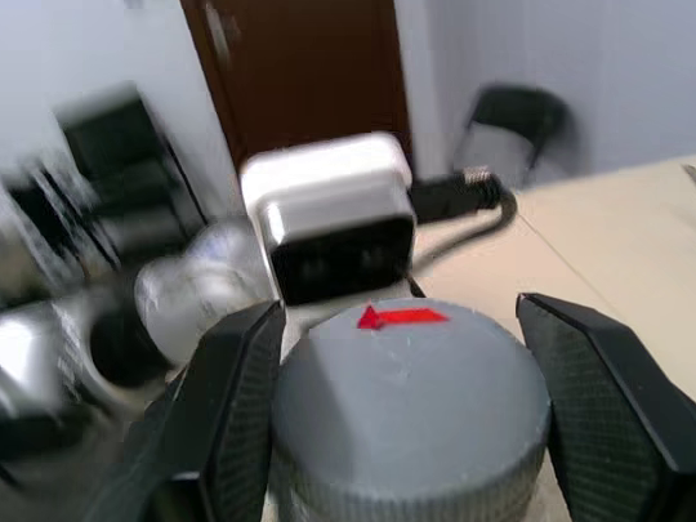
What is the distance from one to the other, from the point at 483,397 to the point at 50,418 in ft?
0.869

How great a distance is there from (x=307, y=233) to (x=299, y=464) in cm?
6.8

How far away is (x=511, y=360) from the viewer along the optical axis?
8.5 centimetres

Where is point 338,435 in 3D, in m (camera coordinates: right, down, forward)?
(-0.001, 0.026, 0.076)

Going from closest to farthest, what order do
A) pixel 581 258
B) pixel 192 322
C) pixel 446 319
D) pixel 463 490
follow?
pixel 463 490 → pixel 446 319 → pixel 192 322 → pixel 581 258

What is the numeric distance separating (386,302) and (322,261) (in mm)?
41

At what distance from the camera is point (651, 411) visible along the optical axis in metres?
0.060

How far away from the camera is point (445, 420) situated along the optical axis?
7.5 cm

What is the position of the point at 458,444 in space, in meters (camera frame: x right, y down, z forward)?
(0.016, 0.026, 0.071)

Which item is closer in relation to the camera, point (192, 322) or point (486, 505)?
point (486, 505)

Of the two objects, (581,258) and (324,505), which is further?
(581,258)

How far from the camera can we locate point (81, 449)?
28.3 cm

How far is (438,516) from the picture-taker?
6.7cm

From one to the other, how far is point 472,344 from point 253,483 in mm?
42

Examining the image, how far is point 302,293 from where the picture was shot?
0.154 m

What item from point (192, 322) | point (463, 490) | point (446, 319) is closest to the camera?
point (463, 490)

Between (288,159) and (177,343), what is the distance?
14.3cm

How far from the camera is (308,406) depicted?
8.1cm

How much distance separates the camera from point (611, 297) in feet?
1.535

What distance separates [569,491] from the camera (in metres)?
0.078

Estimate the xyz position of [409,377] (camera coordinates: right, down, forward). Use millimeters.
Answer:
(10, 19, 82)
